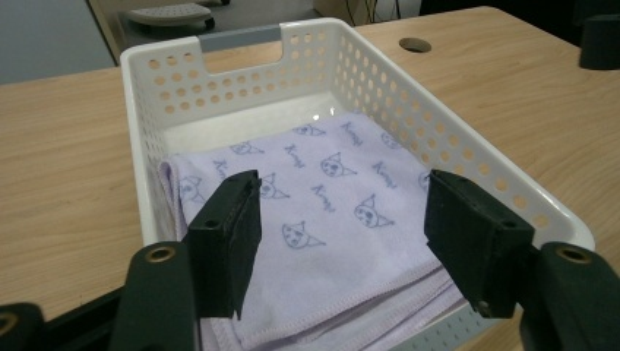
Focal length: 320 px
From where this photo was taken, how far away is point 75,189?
Approximately 10.6 inches.
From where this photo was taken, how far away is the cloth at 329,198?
Approximately 9.4 inches.
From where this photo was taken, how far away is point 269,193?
Approximately 9.4 inches.
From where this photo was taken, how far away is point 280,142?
Approximately 10.9 inches.
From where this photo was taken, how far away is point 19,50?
Approximately 40.3 inches.
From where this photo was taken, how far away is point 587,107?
Approximately 15.2 inches.
